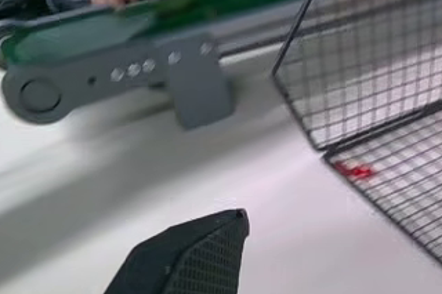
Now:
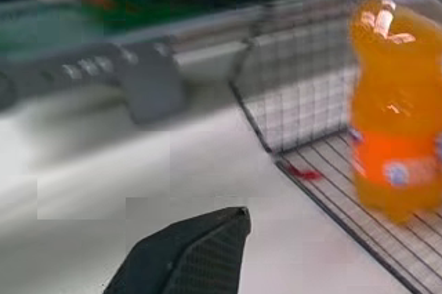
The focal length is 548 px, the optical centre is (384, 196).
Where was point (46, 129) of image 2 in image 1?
[95, 136]
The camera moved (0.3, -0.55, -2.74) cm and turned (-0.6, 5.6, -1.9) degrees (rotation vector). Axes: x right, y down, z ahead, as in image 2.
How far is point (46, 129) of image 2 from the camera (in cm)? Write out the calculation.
Match in image 1: (95, 136)
Lens distortion: too large to triangulate
Depth ≈ 42.3 cm
